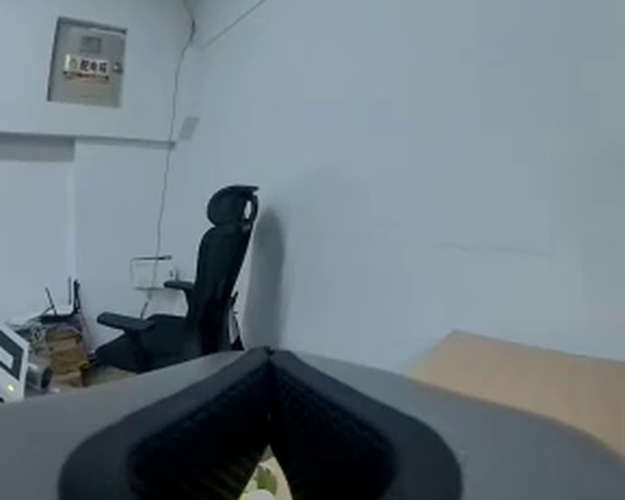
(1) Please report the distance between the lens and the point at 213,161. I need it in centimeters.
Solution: about 173.3 centimeters
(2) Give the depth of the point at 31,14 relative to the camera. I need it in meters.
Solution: about 1.140 meters
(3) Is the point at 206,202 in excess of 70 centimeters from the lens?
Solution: yes
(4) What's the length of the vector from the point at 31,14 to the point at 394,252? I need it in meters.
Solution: about 2.239 meters
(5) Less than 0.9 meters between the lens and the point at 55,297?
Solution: no
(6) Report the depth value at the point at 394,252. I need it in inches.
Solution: about 40.1 inches
